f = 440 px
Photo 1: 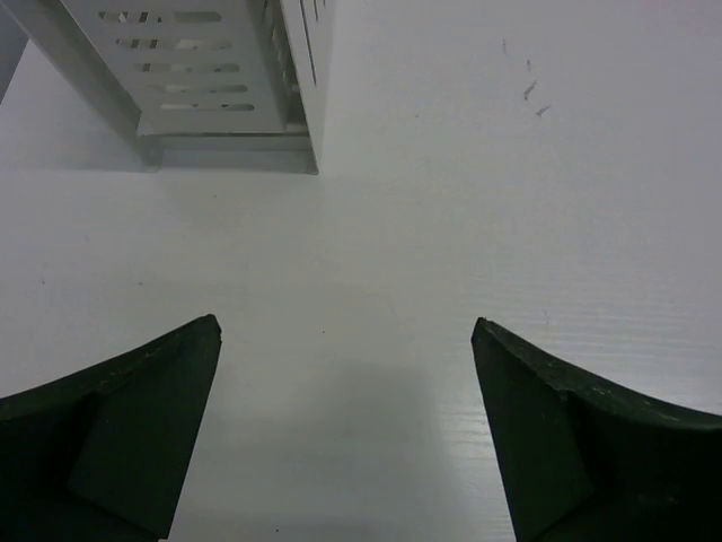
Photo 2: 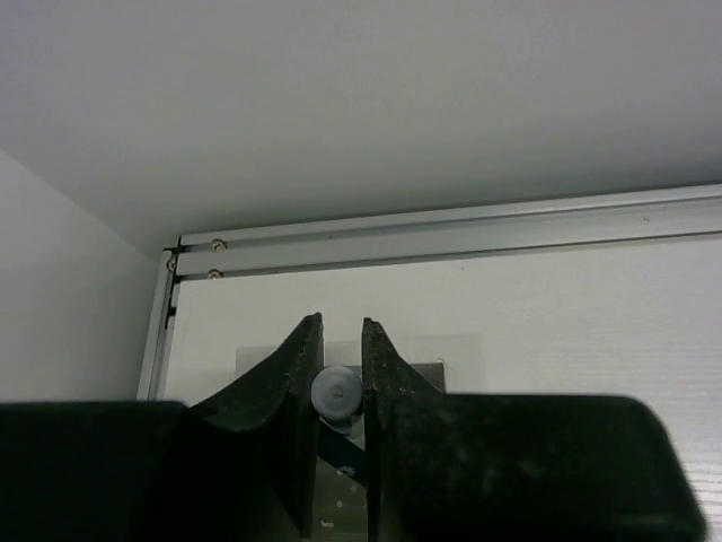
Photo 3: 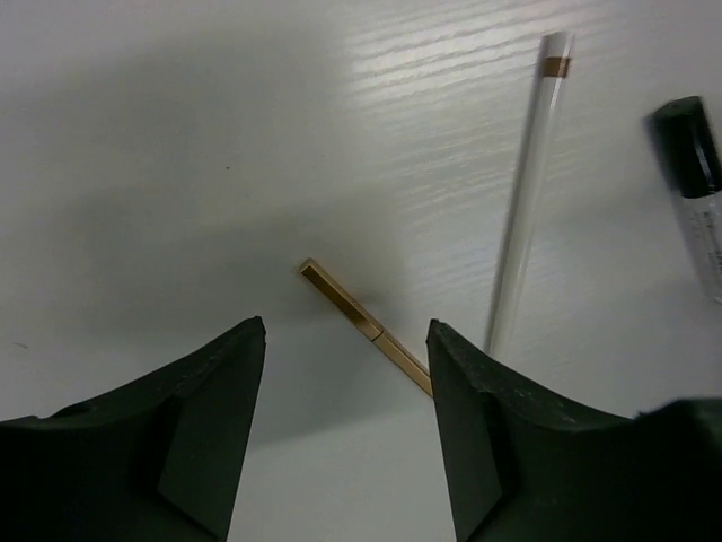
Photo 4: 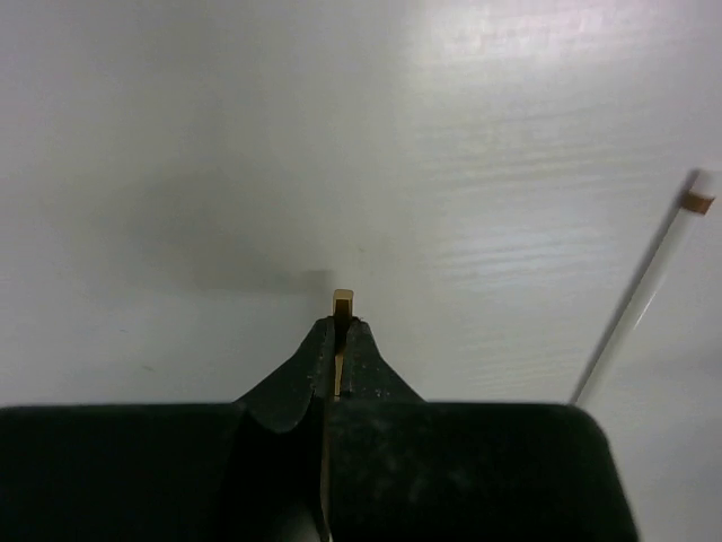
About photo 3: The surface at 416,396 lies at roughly 18.8 cm from the camera.
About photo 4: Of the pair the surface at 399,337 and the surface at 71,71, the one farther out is the surface at 399,337.
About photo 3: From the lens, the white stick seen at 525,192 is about 16.0 cm away.
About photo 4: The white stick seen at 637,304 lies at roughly 16.3 cm from the camera.
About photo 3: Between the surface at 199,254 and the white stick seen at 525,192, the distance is 11.9 cm.
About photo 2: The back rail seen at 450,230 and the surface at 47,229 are 33.5 cm apart.
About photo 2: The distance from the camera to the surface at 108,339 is 42.2 cm.
